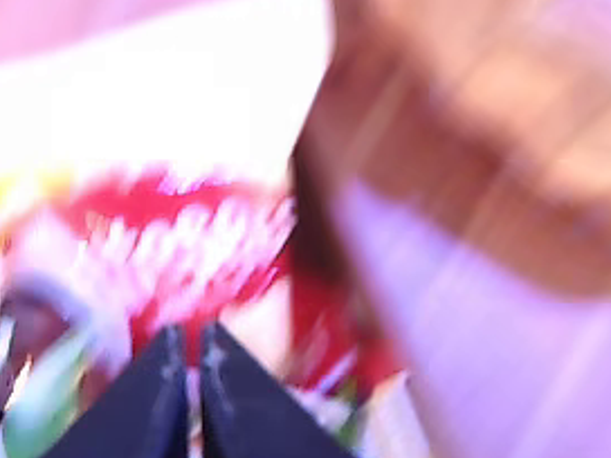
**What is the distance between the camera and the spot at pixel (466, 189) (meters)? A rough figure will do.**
The depth is 0.35 m.

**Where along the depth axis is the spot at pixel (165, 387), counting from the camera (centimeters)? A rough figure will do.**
11 cm.

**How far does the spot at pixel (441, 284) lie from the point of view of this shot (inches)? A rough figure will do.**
Looks like 14 in.

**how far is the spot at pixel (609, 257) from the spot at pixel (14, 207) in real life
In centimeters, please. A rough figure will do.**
The distance is about 19 cm.

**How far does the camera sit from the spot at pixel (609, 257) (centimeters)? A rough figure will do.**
Approximately 35 cm.

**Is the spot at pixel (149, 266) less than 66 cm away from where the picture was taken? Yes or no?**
Yes.

